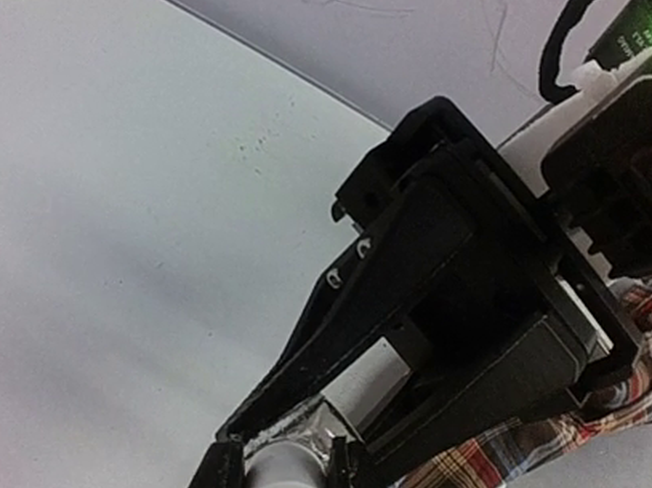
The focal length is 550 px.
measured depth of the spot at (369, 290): 5.0 inches
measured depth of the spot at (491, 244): 5.4 inches
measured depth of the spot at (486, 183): 5.5 inches
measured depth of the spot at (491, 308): 5.8 inches
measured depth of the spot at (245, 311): 19.2 inches
